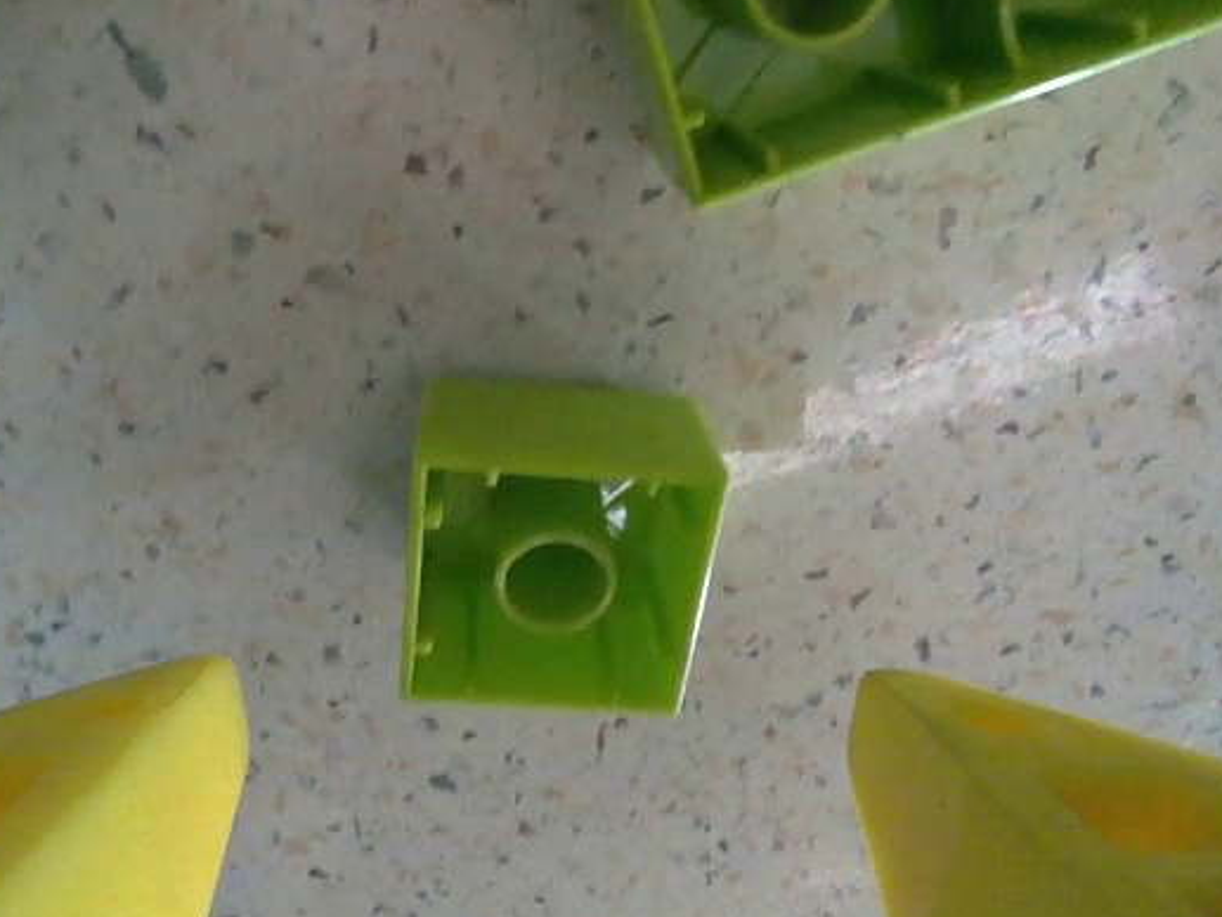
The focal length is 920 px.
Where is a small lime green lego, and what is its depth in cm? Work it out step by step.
Location: (568, 502)
Edge pixels: (555, 704), (576, 386)
Size in the image = sqrt((576 - 555)^2 + (704 - 386)^2) = 319 px
Actual size ≈ 3.6 cm
Depth = focal length * actual size / size in the image = 920 * 3.6 / 319 = 10.4 cm
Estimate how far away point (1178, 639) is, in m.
0.132
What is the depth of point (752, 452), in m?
0.117
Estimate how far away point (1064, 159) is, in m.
0.103
